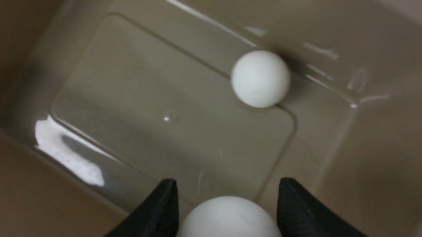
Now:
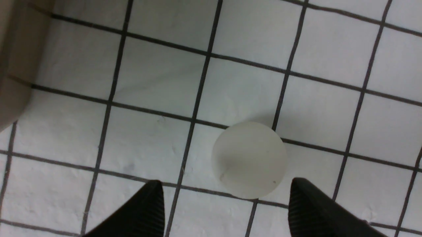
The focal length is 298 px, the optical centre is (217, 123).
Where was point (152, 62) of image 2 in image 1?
out of view
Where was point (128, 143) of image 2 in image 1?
out of view
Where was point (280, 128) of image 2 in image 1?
out of view
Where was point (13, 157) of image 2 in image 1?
out of view
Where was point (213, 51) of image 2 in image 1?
out of view
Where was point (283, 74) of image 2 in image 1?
out of view
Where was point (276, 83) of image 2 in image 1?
out of view
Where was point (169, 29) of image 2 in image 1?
out of view
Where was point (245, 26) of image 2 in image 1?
out of view
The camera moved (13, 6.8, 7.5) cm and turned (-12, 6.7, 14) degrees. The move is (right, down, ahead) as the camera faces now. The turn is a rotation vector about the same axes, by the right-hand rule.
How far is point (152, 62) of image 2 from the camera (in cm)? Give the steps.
Match in image 1: out of view, so can't triangulate
Depth by eye ~ 16.8 cm
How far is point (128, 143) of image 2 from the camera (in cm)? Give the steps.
Match in image 1: out of view, so can't triangulate
Depth by eye ~ 17.2 cm
